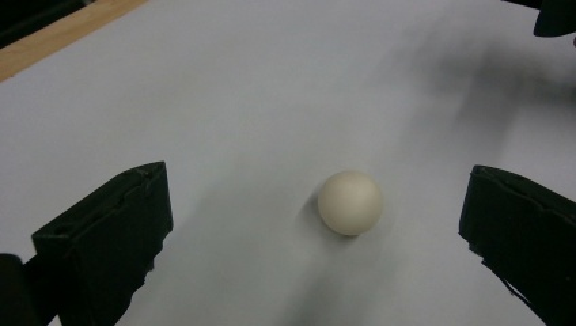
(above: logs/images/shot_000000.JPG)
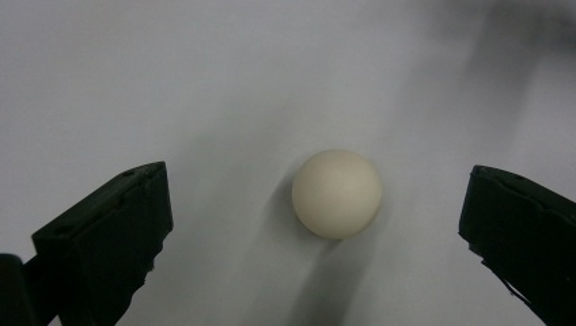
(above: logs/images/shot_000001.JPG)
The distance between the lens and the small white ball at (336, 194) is 12 centimetres.
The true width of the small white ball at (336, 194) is 4 centimetres.
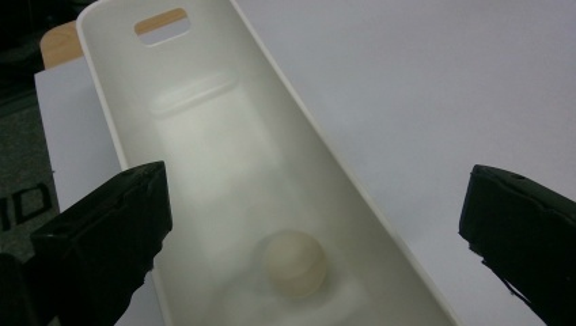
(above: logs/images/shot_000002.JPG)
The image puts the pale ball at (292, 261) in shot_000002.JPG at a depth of 21 centimetres.
